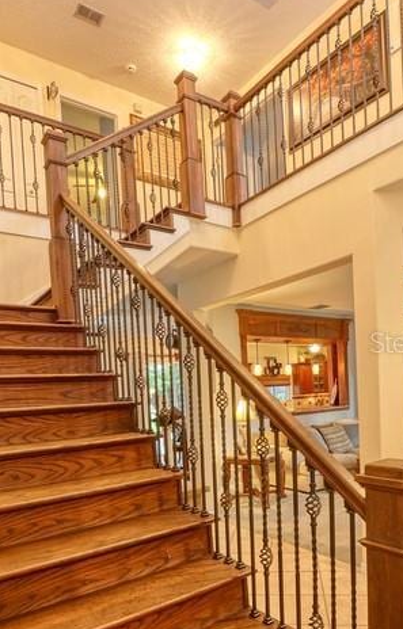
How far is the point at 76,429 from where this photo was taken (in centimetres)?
234

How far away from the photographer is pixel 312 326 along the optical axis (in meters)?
7.41

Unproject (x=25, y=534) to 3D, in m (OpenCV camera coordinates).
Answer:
(-0.72, 0.91, 1.75)

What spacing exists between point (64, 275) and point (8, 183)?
2.42 metres

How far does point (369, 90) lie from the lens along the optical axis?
426 cm

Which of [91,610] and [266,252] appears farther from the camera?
[266,252]

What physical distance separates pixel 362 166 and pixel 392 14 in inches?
104

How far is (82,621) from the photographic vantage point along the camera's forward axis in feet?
4.80

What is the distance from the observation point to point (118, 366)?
9.38ft

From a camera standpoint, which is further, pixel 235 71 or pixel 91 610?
pixel 235 71

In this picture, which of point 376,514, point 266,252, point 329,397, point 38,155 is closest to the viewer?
point 376,514

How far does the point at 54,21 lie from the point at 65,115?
121 cm

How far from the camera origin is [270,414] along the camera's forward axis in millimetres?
1620

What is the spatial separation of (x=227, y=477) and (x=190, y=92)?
3.47m

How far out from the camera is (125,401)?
8.33 ft

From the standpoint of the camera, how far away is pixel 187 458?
2156mm

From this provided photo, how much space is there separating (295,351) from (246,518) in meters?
3.32

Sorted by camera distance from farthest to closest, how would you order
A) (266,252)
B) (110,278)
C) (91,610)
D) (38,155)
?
1. (38,155)
2. (266,252)
3. (110,278)
4. (91,610)

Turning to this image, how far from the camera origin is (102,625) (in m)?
1.43

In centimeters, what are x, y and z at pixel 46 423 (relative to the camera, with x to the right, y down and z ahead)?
(-81, 58, 228)

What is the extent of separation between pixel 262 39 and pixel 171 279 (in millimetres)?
3147

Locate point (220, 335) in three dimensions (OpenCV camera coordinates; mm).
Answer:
(264, 295, 5839)
